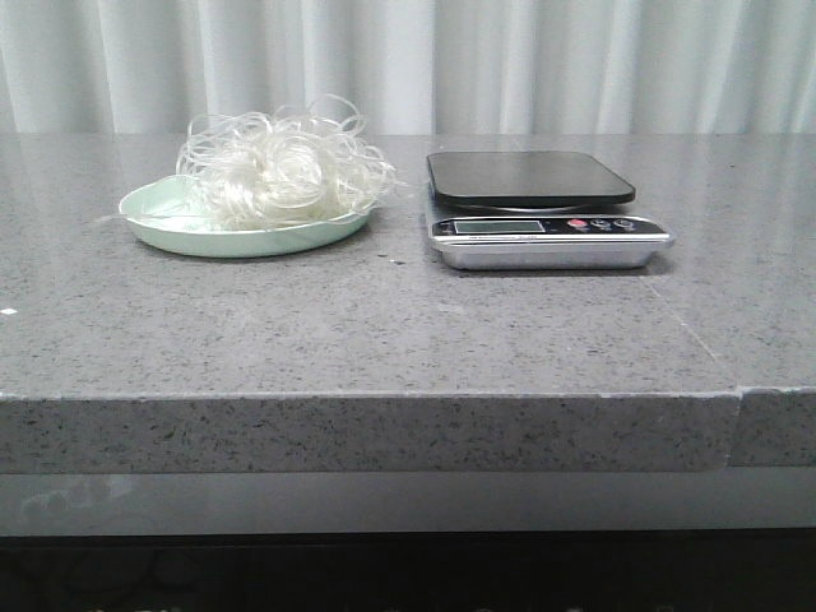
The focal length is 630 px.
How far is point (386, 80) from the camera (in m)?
0.848
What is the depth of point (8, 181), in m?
0.960
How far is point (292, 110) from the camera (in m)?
0.908
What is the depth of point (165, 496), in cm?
29.7
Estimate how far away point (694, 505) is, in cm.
30.4
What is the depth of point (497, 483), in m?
0.297
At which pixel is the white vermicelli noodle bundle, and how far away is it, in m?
(310, 162), 0.396 m
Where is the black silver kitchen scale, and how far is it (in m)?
(492, 211), 0.420 m
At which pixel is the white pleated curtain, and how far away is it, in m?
(68, 66), 0.855 m
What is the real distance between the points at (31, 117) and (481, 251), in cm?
76.3
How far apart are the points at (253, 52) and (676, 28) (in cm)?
57.9
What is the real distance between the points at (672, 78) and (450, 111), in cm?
31.4
